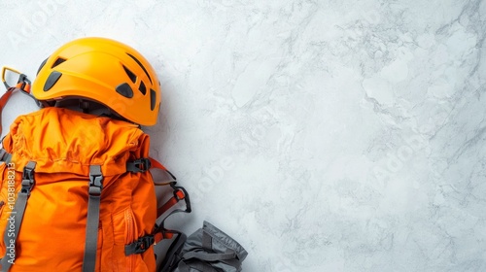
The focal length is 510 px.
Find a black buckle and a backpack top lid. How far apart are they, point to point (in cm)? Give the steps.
Black buckle: at (28, 178), depth ≈ 106.2 cm
Backpack top lid: at (73, 142), depth ≈ 107.9 cm
Offset across the image ≈ 11.4 cm
Depth offset = 107.9 - 106.2 = 1.7 cm
Distance = √(offset across the image² + depth offset²) = √(11.4² + 1.7²) = 11.5 cm
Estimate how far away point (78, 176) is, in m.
1.08
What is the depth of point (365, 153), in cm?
127.9
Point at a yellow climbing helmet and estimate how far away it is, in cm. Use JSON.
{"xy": [101, 78], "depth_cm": 111.8}
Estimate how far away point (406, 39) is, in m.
1.25
